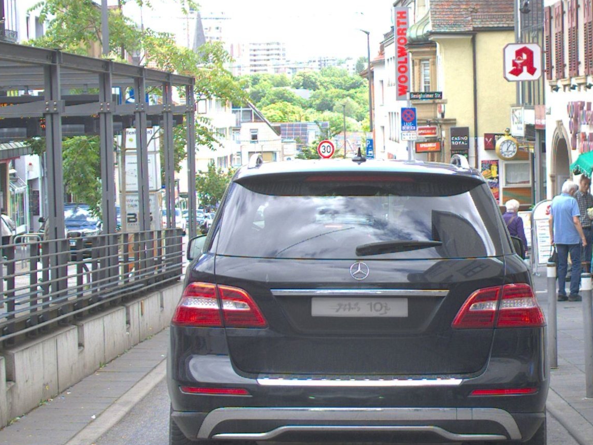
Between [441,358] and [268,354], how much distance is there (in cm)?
80

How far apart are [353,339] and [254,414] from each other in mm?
567

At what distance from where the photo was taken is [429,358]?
26.5 feet

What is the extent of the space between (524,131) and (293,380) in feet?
183

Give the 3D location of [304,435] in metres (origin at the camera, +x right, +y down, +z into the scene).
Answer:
(0.04, 0.97, 8.03)

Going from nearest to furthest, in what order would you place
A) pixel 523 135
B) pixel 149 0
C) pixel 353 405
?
pixel 353 405 → pixel 149 0 → pixel 523 135

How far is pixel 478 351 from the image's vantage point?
8153 millimetres

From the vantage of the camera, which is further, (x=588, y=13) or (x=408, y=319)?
(x=588, y=13)

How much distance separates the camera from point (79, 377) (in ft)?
46.1

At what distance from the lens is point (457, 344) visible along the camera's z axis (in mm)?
8126

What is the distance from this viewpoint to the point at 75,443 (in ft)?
36.5

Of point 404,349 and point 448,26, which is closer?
point 404,349

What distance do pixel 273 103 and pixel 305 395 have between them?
23.8 meters

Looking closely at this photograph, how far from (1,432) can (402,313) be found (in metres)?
3.82

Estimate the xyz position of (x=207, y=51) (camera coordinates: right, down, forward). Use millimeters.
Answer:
(-1481, -2802, 29239)

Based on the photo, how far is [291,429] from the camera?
8034 millimetres

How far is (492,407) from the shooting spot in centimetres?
804

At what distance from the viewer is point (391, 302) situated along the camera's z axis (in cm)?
811

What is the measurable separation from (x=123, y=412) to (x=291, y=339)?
483cm

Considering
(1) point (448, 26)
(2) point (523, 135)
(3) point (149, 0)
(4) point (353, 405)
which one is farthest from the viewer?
(1) point (448, 26)

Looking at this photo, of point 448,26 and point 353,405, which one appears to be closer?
point 353,405

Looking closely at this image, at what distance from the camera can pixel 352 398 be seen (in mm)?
7990

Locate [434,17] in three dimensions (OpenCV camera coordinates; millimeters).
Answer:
(5587, -8285, 71557)
